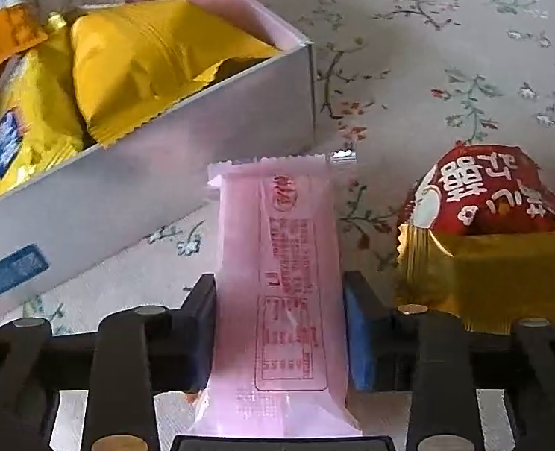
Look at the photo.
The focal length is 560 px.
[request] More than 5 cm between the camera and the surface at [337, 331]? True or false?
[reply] true
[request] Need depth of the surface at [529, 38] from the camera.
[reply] 25.0 cm or so.
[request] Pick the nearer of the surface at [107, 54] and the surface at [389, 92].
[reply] The surface at [107, 54] is nearer the lens.
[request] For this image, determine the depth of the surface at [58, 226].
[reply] Roughly 16.1 cm.
